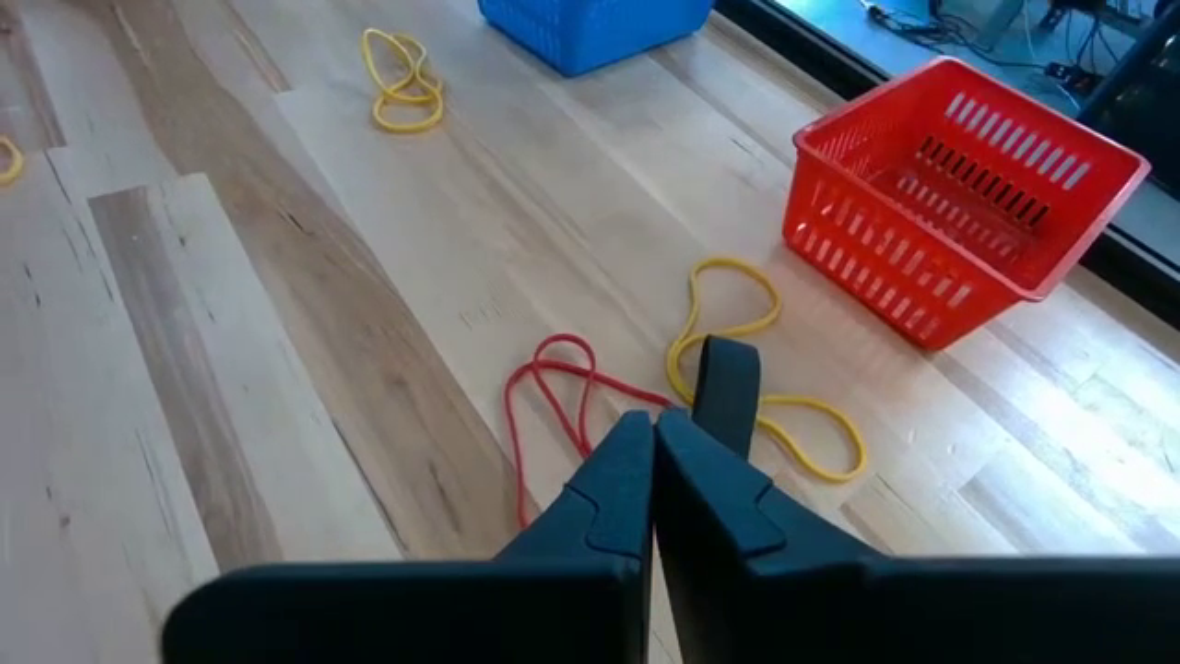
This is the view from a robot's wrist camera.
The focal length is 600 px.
Which half, top or bottom, does the red basket near (961, 190) occupy after the frame is given a three-quarter turn anticlockwise?

bottom

In standard image coordinates, is the x value of the red basket near (961, 190) greater than half the image width?

yes

